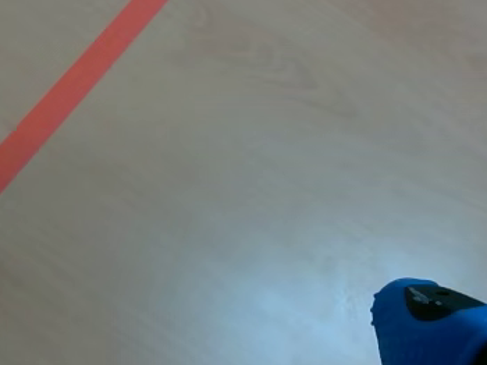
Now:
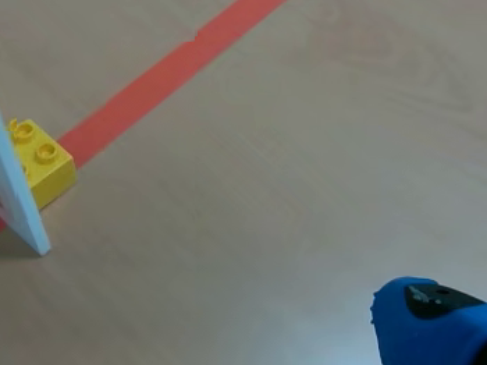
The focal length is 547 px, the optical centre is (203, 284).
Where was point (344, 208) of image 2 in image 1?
[233, 177]
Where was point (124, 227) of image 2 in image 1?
[67, 216]
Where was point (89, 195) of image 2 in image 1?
[33, 194]
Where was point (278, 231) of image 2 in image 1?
[188, 202]
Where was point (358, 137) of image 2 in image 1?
[235, 119]
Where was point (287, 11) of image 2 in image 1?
[164, 18]
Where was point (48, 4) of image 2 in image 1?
out of view
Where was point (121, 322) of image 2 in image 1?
[81, 290]
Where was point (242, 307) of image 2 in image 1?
[171, 264]
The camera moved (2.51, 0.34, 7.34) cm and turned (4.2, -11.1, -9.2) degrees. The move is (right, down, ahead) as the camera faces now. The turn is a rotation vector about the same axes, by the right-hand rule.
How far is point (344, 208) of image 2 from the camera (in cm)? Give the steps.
Match in image 1: (233, 177)
Lens distortion: small
Without the rotation = (233, 177) rotated by (-4.2, 11.1, 9.2) degrees = (355, 230)
Shift in y = 230 - 208 = 22 px
Pixels from centre = 230 - 284 = -54 px
Depth = (focal length * move down - pixels from centre * move ahead) / shift = (547 * 0.34 - (-54) * 7.34) / 22 = (185.98 - (-396.36)) / 22 = 582.34 / 22 = 26.5 cm
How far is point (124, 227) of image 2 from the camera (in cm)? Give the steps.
Match in image 1: (67, 216)
Lens distortion: small
Without the rotation = (67, 216) rotated by (-4.2, 11.1, 9.2) degrees = (185, 246)
Shift in x = 185 - 124 = 61 px
Pixels from centre = 185 - 203 = -18 px
Depth = (focal length * move right - pixels from centre * move ahead) / shift = (547 * 2.51 - (-18) * 7.34) / 61 = (1372.97 - (-132.12)) / 61 = 1505.09 / 61 = 24.7 cm
